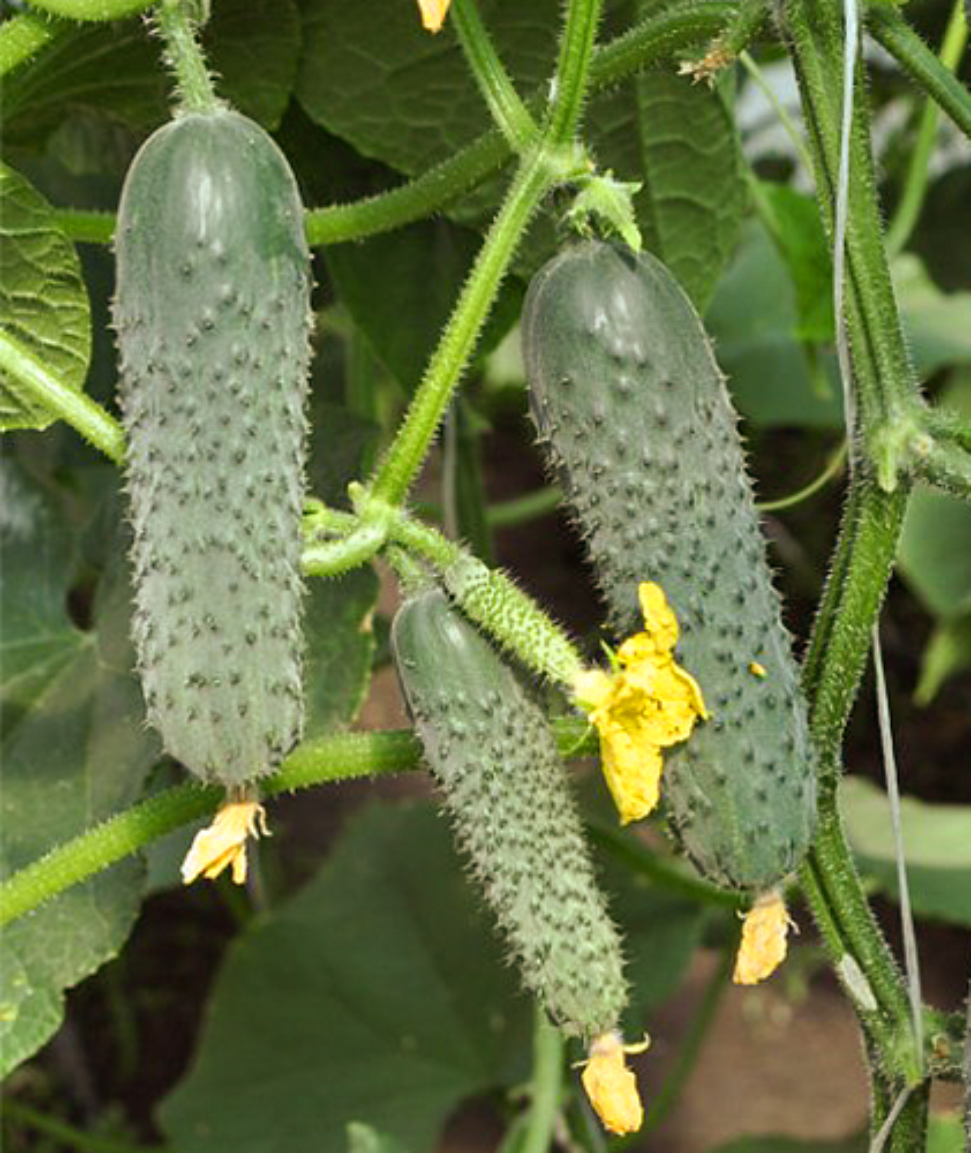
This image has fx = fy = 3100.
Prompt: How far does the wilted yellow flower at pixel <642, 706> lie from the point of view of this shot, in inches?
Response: 20.3 inches

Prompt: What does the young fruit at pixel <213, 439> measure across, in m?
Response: 0.028 metres

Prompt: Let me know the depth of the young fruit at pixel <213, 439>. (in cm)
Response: 51.0 centimetres

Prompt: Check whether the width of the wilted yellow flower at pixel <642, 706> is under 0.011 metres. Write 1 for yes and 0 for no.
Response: 0

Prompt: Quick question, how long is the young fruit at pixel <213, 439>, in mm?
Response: 110 millimetres

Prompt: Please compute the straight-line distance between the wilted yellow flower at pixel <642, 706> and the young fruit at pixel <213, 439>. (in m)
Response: 0.084 metres

